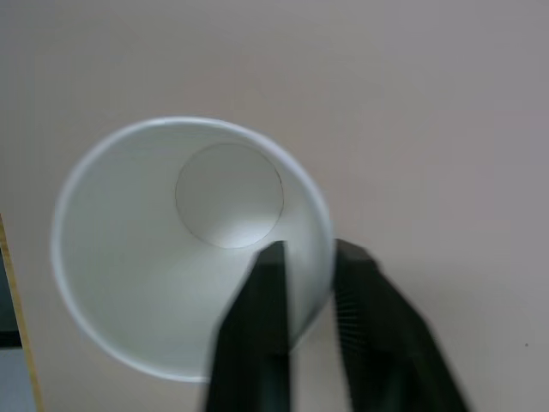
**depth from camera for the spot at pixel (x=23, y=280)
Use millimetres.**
177 millimetres

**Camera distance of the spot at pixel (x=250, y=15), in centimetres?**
15.2 centimetres

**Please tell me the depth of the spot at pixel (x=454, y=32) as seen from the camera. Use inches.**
6.4 inches

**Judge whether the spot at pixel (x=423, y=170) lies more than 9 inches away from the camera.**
nope

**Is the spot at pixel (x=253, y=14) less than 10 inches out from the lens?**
yep

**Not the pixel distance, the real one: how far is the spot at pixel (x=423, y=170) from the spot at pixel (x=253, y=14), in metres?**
0.114 metres

